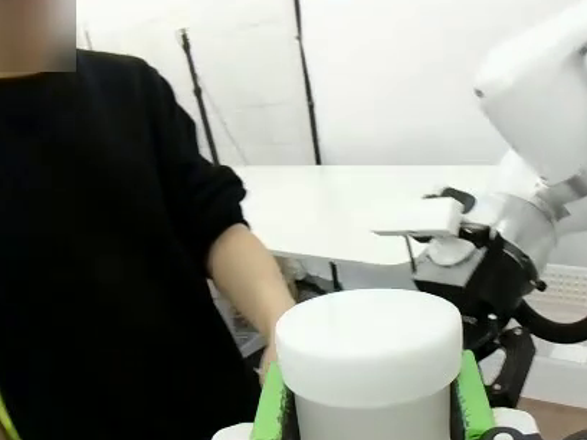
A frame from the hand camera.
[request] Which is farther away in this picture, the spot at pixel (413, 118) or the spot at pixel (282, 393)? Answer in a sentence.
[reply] Of the pair the spot at pixel (413, 118) and the spot at pixel (282, 393), the one farther out is the spot at pixel (413, 118).
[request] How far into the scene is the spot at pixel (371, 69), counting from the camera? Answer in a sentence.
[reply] Looking through the camera, the spot at pixel (371, 69) is about 5.6ft away.
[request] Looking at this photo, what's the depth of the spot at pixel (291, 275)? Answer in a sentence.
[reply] By my estimate, the spot at pixel (291, 275) is 8.5ft from the camera.
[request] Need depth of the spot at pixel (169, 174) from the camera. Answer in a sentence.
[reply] The spot at pixel (169, 174) has a depth from the camera of 2.2ft.
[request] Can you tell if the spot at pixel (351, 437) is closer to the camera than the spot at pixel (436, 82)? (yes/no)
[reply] Yes.
